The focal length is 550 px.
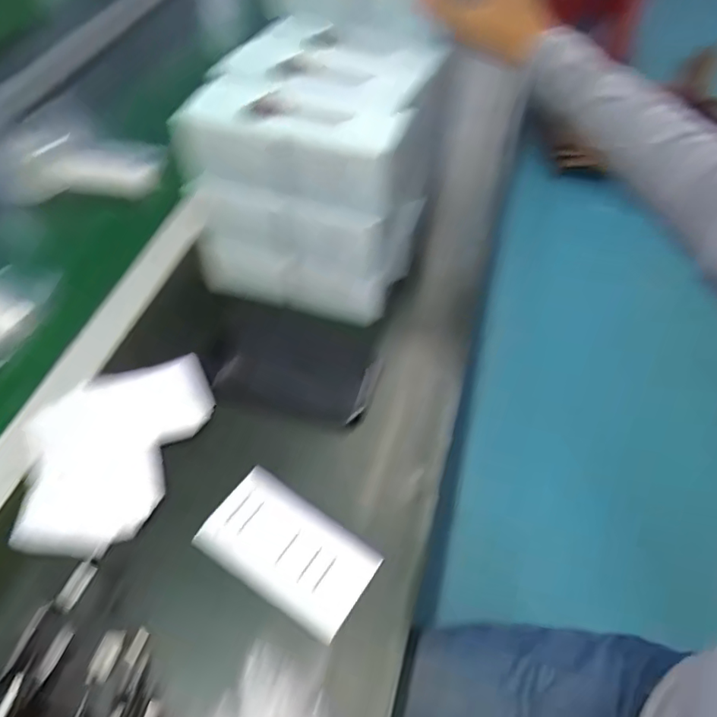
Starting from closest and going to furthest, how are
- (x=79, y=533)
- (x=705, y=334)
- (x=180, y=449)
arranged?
(x=79, y=533), (x=180, y=449), (x=705, y=334)

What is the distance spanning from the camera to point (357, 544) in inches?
15.31

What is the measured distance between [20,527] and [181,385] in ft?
0.48

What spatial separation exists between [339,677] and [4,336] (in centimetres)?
40.4

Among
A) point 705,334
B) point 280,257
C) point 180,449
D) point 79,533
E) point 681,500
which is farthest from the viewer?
point 681,500

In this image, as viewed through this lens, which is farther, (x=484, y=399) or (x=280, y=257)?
(x=484, y=399)

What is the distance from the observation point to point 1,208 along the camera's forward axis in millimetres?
676

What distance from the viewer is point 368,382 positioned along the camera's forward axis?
47.1 cm

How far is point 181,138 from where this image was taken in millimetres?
422

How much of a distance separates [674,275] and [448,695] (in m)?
0.43

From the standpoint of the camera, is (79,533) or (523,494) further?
(523,494)

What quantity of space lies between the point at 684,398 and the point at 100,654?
605 mm

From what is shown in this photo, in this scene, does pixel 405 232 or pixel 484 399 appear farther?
pixel 484 399

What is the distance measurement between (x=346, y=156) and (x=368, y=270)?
4.55 inches

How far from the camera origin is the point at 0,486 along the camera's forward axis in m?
0.41

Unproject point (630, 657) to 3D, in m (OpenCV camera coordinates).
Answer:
(0.234, 0.257, 0.472)

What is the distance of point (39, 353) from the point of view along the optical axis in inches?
27.67

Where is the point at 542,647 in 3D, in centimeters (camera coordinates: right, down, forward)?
(16.3, 25.5, 48.4)

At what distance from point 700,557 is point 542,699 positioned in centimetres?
34.7

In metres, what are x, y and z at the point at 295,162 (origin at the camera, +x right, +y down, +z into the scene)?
(-0.046, -0.145, 0.405)

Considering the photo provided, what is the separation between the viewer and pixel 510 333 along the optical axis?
617mm

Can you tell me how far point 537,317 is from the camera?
0.59 metres

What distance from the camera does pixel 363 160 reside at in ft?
1.28
